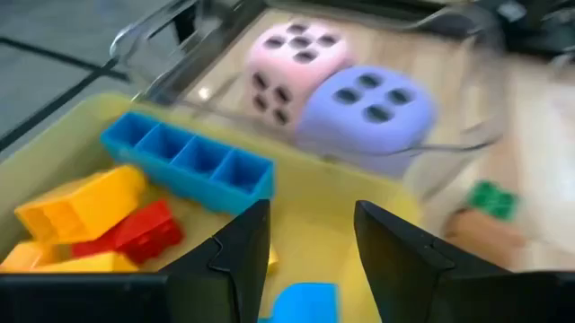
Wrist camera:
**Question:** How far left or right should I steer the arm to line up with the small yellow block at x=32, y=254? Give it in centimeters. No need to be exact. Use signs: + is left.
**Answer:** 18

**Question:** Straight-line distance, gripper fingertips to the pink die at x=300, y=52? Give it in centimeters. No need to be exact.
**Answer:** 17

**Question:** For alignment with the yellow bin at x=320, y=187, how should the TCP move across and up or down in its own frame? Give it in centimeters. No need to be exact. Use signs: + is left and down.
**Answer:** -1, 3

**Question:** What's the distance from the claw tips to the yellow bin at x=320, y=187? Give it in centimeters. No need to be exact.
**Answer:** 10

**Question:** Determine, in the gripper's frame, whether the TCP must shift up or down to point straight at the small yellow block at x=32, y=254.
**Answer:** down

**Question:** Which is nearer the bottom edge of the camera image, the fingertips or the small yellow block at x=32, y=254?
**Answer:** the small yellow block at x=32, y=254

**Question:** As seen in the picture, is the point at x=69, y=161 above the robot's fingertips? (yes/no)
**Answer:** yes

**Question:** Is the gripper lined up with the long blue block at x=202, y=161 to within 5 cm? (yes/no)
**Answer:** no

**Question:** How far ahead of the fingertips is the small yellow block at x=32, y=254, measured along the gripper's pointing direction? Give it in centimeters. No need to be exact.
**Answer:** 6

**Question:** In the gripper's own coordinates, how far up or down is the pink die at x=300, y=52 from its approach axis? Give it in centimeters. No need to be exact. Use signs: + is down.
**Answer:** -6

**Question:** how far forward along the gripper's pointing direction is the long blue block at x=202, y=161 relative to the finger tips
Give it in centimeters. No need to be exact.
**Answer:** 11

